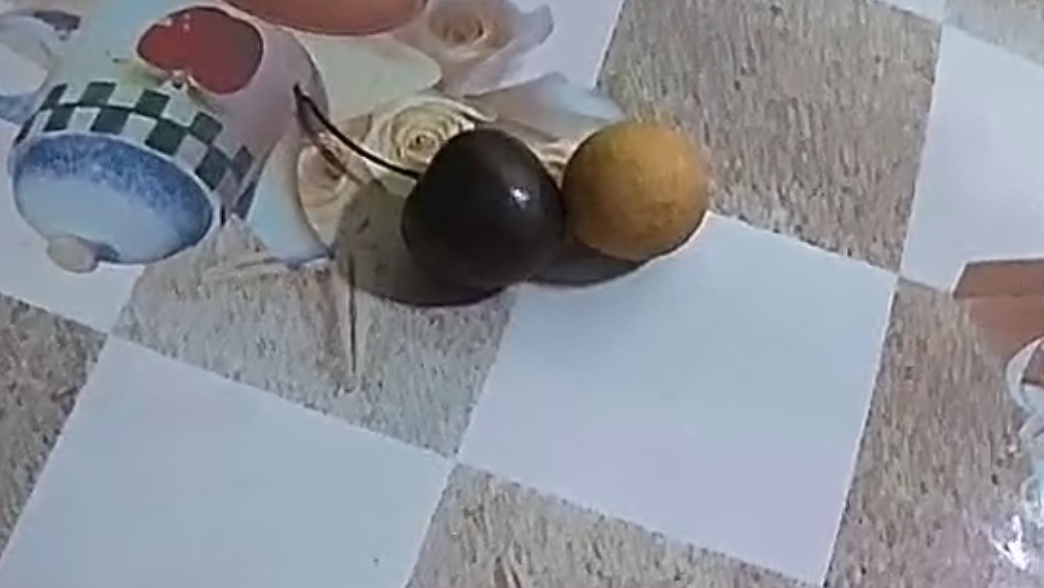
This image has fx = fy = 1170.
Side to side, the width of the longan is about 1 inch.
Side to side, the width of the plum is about 1 inch.
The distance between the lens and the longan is 8 inches.
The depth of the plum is 8 inches.
